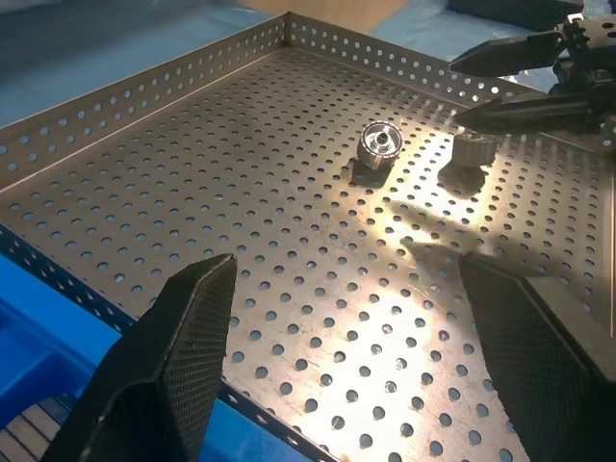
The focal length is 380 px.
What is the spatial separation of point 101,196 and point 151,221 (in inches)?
1.85

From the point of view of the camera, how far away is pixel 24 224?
0.24 meters

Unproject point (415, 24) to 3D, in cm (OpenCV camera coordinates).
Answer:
(16.9, -33.3, 58.6)

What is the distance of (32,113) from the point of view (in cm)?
32.4

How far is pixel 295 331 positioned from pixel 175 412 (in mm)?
151

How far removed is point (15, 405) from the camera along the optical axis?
13.7cm

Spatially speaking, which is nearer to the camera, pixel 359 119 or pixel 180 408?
pixel 180 408

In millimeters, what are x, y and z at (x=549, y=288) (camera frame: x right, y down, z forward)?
(48, 11, 74)

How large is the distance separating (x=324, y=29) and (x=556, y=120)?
0.31m

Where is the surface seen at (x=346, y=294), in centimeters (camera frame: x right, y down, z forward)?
(2.3, 3.7, 23.1)

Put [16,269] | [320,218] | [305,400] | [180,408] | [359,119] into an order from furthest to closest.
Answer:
[359,119] → [320,218] → [305,400] → [16,269] → [180,408]

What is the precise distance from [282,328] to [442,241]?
135mm

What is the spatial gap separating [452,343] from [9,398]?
0.21 meters

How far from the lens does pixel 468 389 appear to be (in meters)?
0.20

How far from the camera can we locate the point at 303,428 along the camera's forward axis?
176 millimetres

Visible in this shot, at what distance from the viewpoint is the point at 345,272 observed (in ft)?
0.79

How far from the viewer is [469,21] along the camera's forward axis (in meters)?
0.63

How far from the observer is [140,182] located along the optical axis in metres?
0.28

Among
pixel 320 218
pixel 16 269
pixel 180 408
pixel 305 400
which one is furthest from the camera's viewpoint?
pixel 320 218

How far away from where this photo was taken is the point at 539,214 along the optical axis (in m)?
0.30

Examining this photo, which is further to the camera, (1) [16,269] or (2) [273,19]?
(2) [273,19]

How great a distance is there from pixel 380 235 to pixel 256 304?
10.3 centimetres

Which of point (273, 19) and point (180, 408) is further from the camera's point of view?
point (273, 19)
